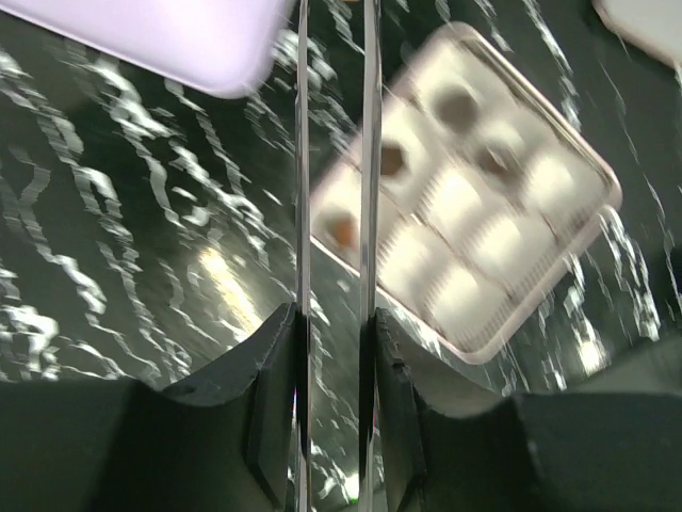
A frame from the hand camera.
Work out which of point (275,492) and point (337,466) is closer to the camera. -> point (275,492)
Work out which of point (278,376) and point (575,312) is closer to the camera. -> point (278,376)
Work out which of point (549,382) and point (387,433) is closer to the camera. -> point (387,433)
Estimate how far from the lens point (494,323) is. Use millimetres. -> 340
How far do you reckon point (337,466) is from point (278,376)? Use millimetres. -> 344
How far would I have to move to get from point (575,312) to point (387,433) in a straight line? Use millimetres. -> 357
